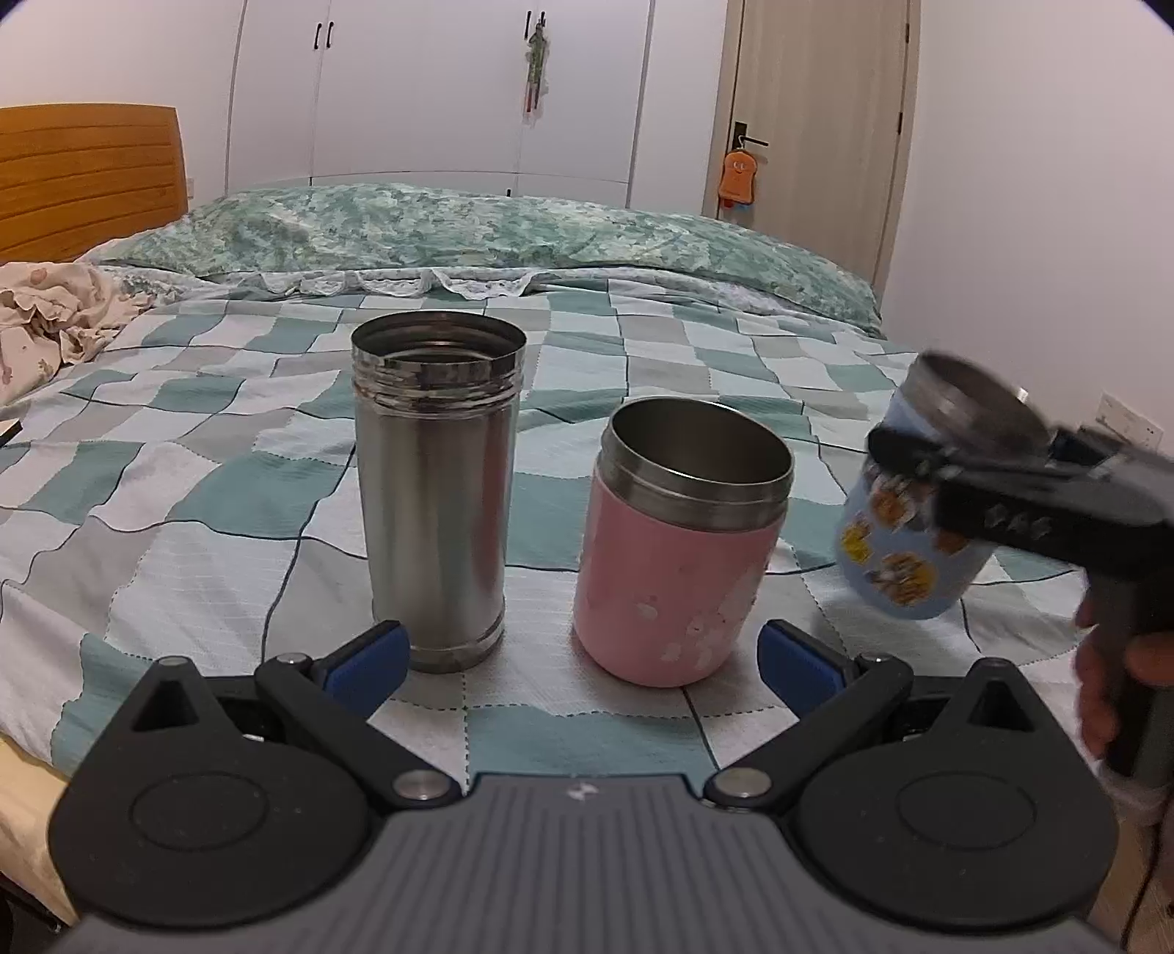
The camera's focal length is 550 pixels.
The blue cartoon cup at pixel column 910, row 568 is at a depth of 214 mm.
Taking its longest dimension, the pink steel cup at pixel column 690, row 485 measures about 130 mm.
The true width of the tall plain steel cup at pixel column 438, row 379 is 58 mm.
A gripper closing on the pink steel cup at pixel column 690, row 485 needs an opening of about 74 mm.
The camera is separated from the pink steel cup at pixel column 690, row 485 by 185 mm.
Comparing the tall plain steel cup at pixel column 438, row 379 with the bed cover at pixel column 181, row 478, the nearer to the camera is the tall plain steel cup.
